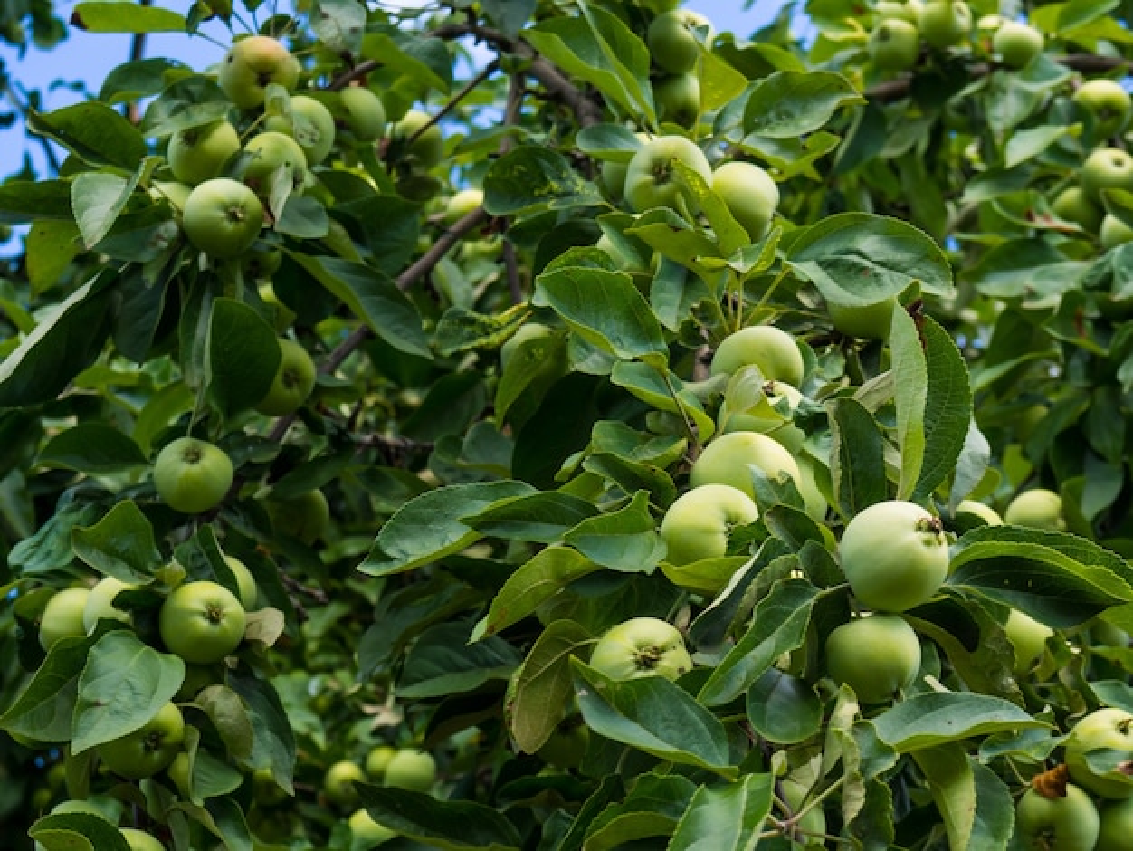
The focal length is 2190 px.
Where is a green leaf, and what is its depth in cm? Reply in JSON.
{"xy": [435, 525], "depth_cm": 103.6}
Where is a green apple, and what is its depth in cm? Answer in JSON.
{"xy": [894, 554], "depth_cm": 92.9}
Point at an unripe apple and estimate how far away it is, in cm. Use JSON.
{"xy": [256, 69], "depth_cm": 130.7}
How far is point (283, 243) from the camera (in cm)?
132.9
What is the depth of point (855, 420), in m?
0.994
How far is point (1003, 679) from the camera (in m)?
1.006
